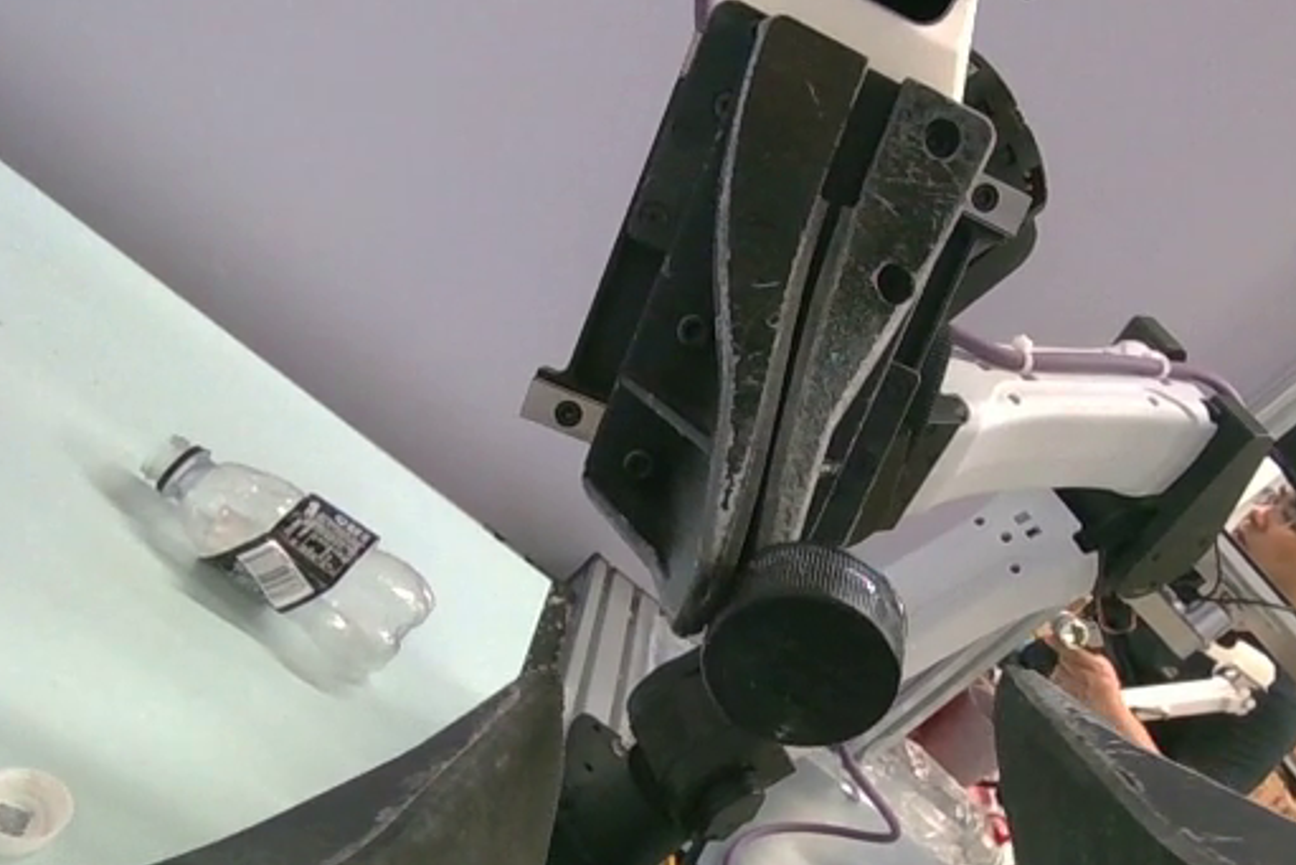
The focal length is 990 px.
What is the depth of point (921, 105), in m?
0.190
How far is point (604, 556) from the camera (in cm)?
83.8
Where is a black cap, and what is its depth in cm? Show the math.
Position in the image: (805, 648)
Opposite edges: (755, 732), (865, 564)
Span in pixels = √((865 - 755)² + (732 - 564)²) = 201 px
Physical span ≈ 3.1 cm
Depth = focal length · physical span / span in pixels = 990 · 3.1 / 201 = 15.3 cm
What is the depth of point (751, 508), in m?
0.155
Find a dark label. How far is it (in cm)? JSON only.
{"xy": [287, 551], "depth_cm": 49.0}
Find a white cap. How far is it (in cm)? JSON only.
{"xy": [21, 810], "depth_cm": 35.6}
